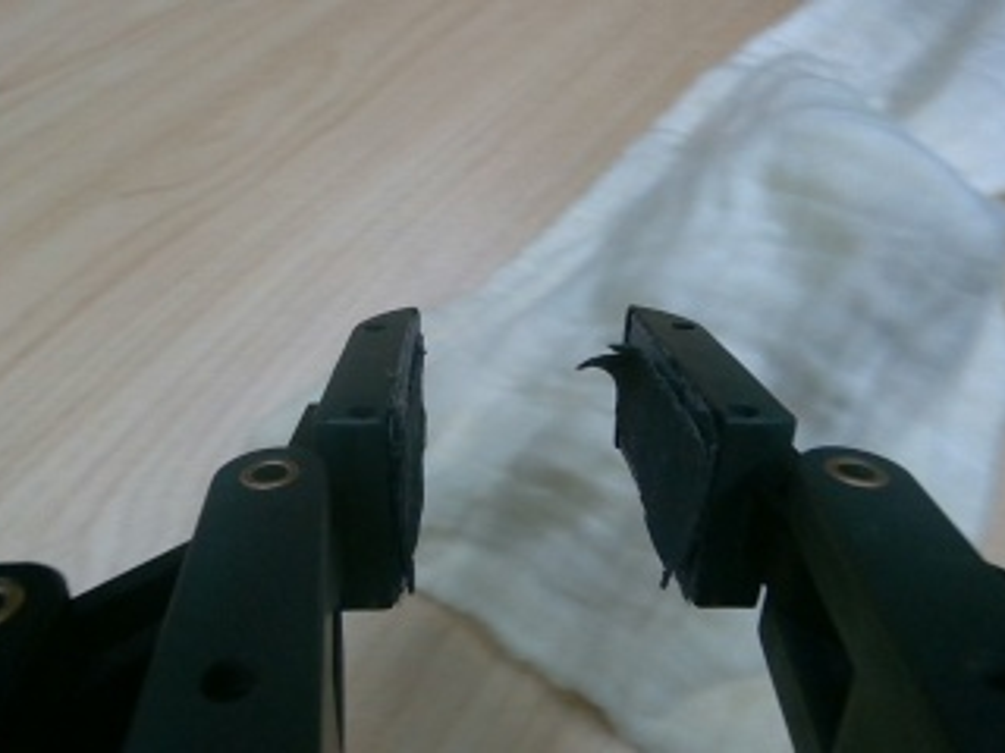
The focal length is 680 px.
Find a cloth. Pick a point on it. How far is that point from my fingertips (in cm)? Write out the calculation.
Where the fingertips would meet: at (535, 388), depth ~ 11.2 cm
Cloth: at (780, 315), depth ~ 16.7 cm
Ahead = object depth - fingertip depth = 16.7 - 11.2 = 5.5 cm
Right of the fingertips ~ 6.5 cm
Down from the fingertips ~ -1.7 cm
Straight-line distance = sqrt(ahead**2 + right**2 + down**2) = sqrt(5.5**2 + 6.5**2 + (-1.7)**2) = 8.7 cm
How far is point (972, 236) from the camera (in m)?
0.177
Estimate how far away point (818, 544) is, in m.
0.066
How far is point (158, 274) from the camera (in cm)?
17.4
